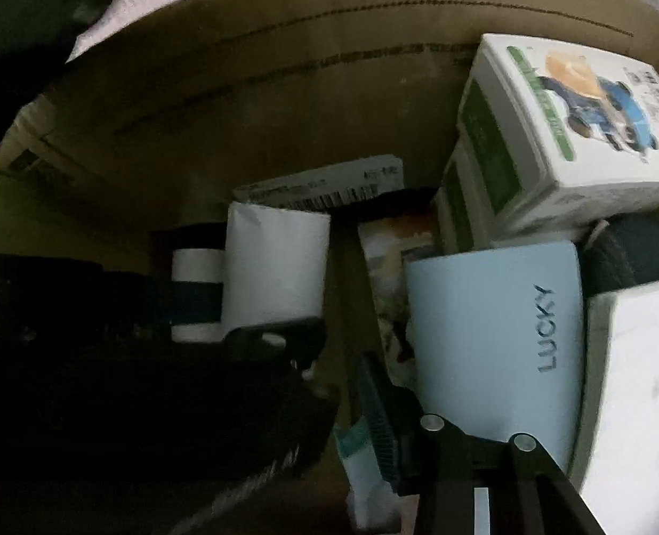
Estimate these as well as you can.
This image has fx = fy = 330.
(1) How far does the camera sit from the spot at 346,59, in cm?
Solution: Somewhere near 10.9 centimeters.
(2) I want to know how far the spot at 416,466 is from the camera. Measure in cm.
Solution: It's 6.5 centimeters away.
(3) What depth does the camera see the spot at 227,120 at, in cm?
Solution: 13.1 centimeters.
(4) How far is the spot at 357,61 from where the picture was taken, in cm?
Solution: Roughly 11.1 centimeters from the viewpoint.
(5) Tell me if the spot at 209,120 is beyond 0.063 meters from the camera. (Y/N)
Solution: Y
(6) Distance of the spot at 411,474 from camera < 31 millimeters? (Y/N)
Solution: N
